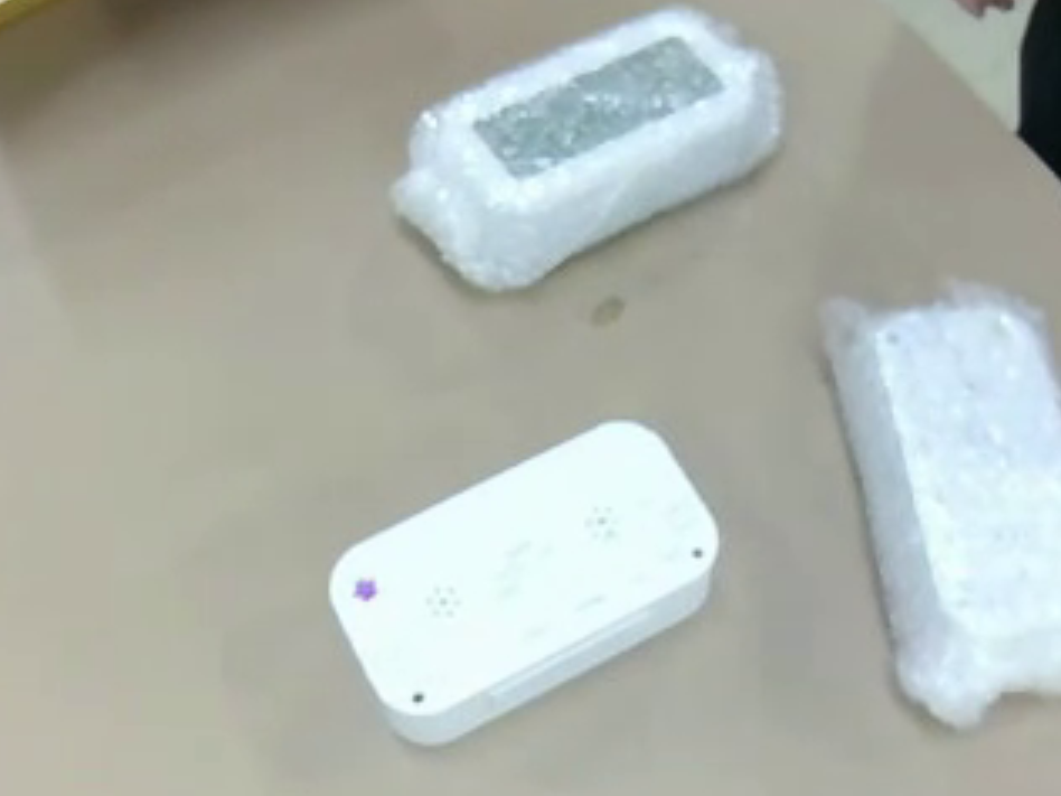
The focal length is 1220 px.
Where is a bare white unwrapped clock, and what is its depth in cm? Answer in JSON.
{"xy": [528, 576], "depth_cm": 43.0}
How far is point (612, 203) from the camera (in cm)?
51.2
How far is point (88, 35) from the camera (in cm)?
60.2
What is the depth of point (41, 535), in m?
0.490
